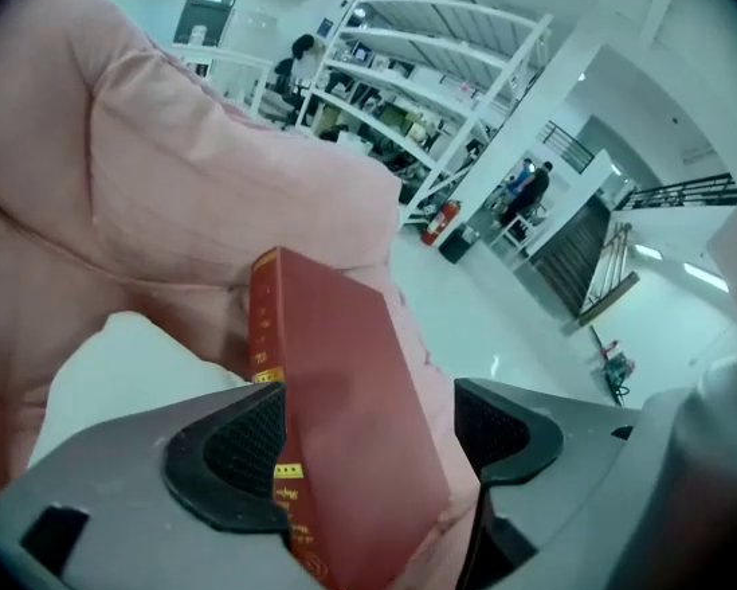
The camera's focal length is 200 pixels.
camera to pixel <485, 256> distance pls About 166.3 centimetres from the camera.
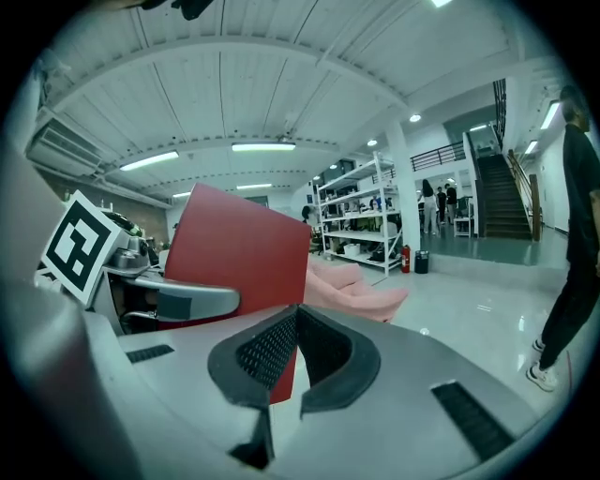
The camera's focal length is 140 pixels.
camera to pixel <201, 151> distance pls About 231.9 centimetres from the camera.
